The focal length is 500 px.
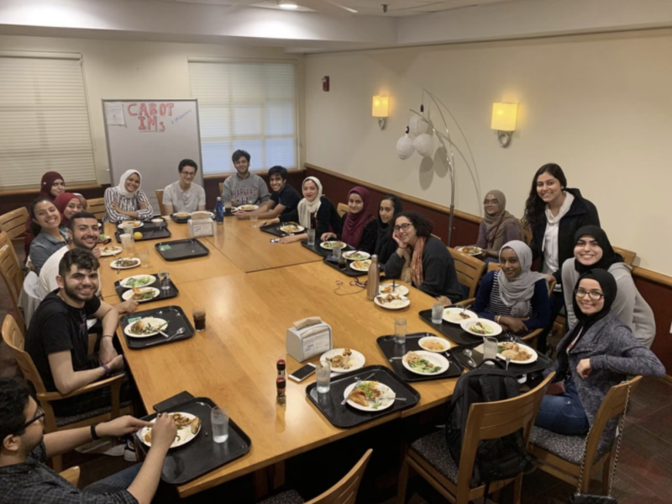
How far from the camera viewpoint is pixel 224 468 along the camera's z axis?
69.2 inches

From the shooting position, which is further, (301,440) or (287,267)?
(287,267)

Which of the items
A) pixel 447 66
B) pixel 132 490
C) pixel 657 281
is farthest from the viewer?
pixel 447 66

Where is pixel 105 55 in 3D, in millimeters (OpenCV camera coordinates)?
(-3012, -2567, 6555)

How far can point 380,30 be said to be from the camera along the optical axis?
5297mm

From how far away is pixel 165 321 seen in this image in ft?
9.00

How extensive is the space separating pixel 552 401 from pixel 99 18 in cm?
445

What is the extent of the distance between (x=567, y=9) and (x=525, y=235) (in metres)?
1.82

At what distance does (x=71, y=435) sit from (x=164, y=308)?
1.02 meters

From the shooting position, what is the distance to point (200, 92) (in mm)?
7277

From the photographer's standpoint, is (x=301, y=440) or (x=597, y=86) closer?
(x=301, y=440)

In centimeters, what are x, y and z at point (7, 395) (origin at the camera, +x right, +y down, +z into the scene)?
(-101, 44, 154)

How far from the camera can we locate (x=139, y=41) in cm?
670

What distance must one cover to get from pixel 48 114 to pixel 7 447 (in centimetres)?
613

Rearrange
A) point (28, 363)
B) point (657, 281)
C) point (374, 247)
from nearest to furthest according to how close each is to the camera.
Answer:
point (28, 363) → point (657, 281) → point (374, 247)

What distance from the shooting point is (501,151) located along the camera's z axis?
4797mm

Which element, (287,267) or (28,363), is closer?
(28,363)

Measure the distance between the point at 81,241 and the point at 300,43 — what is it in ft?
10.2

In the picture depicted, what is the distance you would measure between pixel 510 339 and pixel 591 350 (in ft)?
1.27

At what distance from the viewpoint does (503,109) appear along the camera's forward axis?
14.8 feet

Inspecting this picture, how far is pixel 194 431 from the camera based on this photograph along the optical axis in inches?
74.5

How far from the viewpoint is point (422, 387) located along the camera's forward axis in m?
2.25

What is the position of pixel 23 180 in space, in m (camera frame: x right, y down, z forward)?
(-4.08, -0.93, 6.56)
